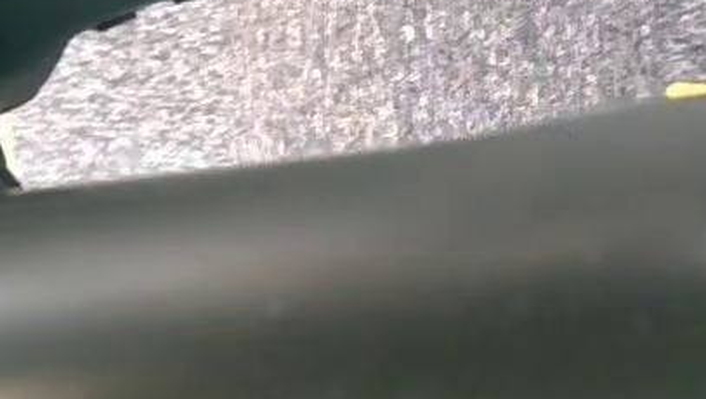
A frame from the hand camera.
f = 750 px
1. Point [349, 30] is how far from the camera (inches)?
22.1 inches
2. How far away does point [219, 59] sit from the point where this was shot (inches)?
25.4 inches
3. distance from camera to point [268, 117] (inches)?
24.7 inches
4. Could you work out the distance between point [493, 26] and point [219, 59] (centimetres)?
25.4 centimetres
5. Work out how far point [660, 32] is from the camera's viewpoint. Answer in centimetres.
42.5 centimetres
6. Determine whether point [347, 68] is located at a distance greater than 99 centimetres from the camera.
no
